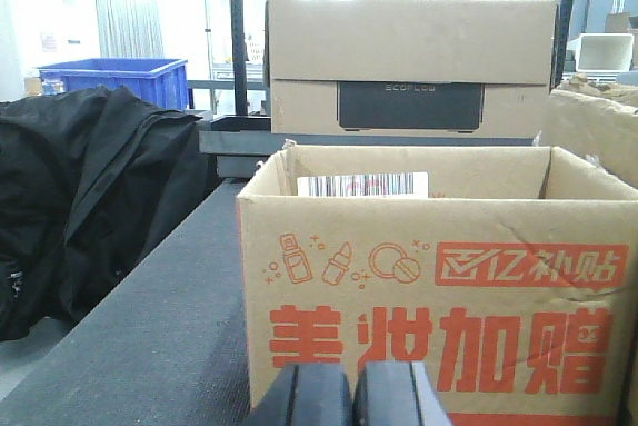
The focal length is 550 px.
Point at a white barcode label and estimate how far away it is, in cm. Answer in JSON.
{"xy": [384, 184], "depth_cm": 40.2}
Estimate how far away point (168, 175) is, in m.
1.06
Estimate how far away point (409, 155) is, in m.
0.40
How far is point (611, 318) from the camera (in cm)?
28.1
